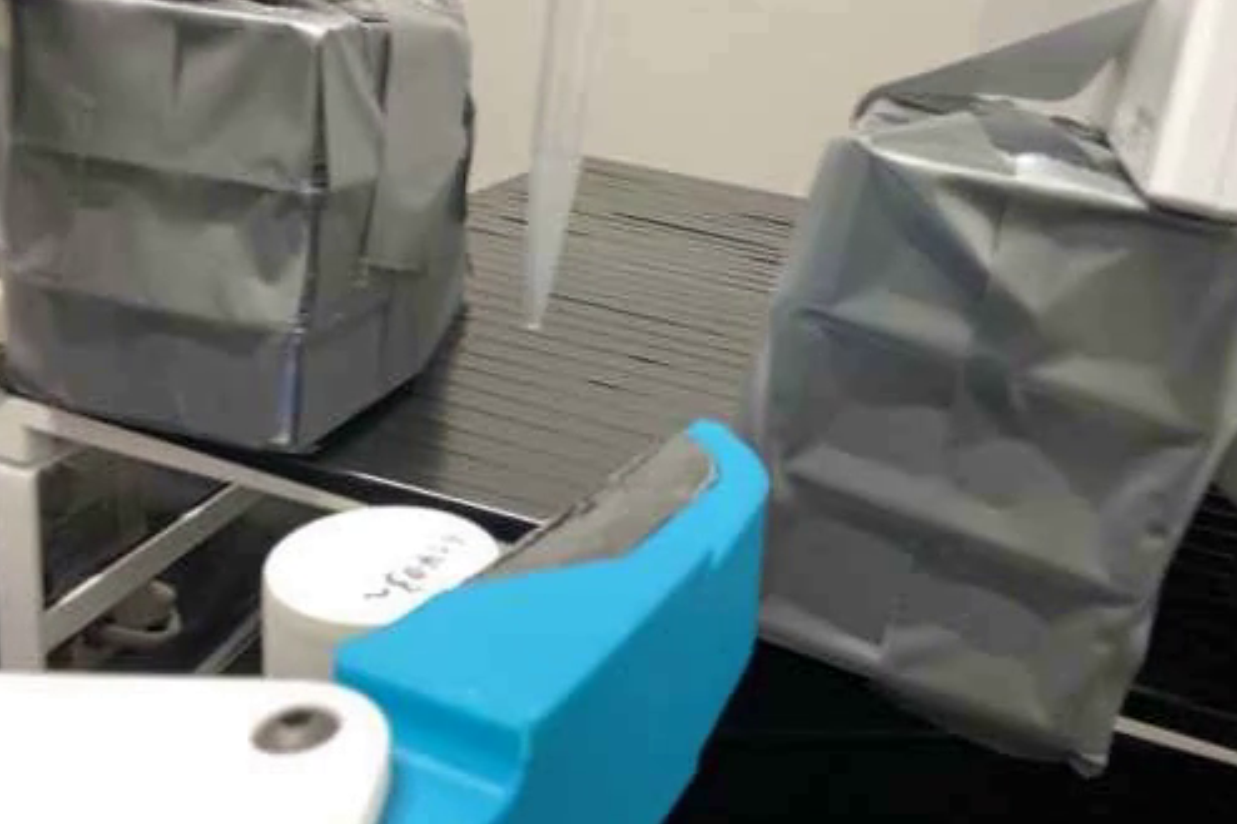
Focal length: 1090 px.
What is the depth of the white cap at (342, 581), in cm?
18.0
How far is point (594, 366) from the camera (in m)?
0.395
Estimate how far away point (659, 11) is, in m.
0.773
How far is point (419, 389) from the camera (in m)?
0.356
